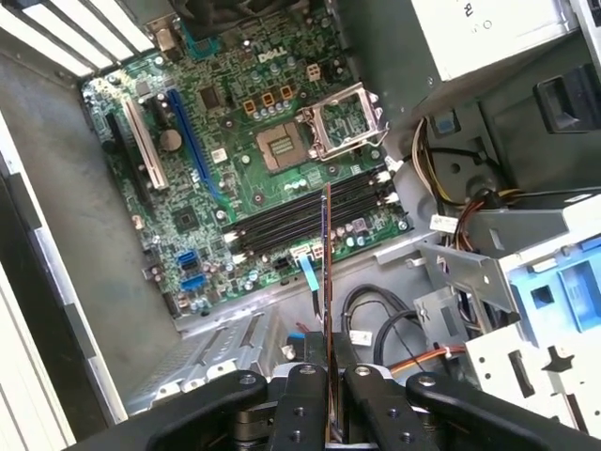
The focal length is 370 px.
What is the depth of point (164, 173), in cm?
35.2
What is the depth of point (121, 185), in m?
0.352
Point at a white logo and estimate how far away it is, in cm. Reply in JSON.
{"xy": [278, 52], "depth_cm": 34.7}
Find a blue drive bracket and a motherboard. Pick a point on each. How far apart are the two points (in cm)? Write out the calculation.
Blue drive bracket: at (558, 296), depth ≈ 20.1 cm
Motherboard: at (226, 131), depth ≈ 35.0 cm
Difference in the image plane ≈ 24.8 cm
Depth difference = 35.0 − 20.1 = 14.9 cm
Total distance = √(difference in the image plane² + depth difference²) = √(24.8² + 14.9²) = 28.9 cm
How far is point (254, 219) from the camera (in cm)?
34.7
